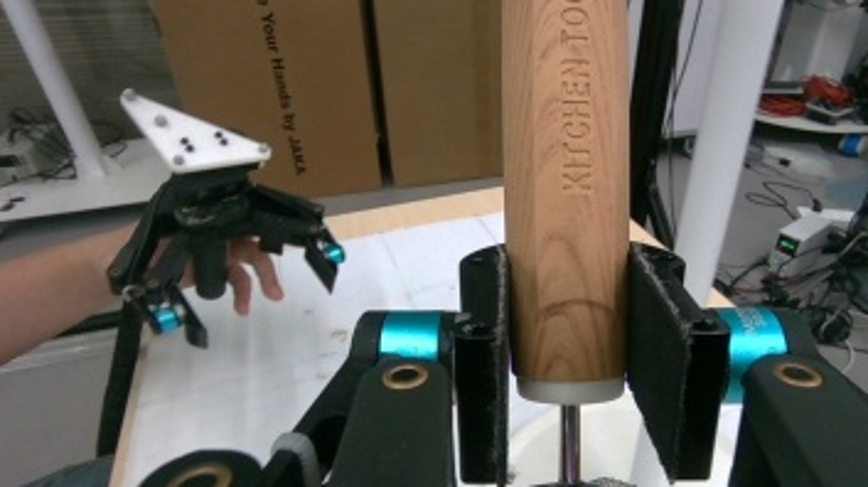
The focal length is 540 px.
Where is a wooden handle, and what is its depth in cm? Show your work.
Location: (564, 25)
Edges: (505, 189), (628, 189)
Size in pixels = 628 - 505 = 123 px
Real size ≈ 2.2 cm
Distance from the camera = focal length * real size / size in pixels = 540 * 2.2 / 123 = 9.7 cm
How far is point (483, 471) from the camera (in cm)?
8.1
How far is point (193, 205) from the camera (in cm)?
35.3
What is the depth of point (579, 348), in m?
0.095
